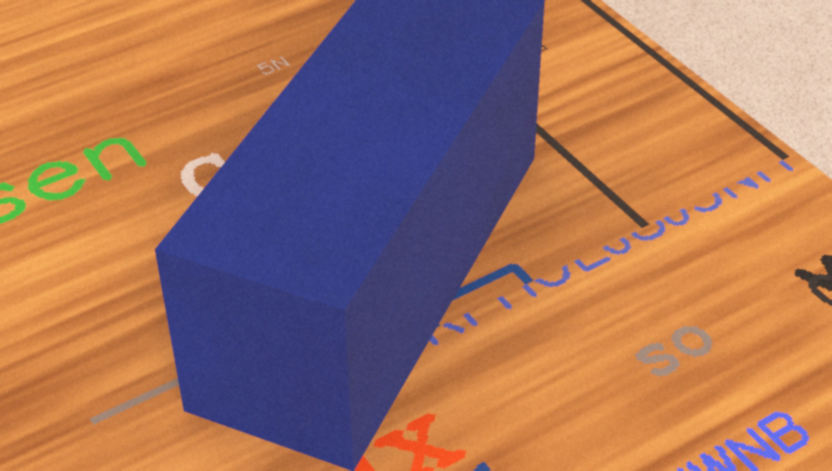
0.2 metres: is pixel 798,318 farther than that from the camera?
yes
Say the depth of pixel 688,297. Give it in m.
0.37 metres
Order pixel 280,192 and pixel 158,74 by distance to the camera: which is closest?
pixel 280,192
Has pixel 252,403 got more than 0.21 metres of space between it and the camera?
yes
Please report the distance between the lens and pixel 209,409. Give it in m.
0.34 metres
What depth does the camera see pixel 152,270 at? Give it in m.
0.38 metres
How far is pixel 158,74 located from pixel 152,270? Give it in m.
0.08 metres
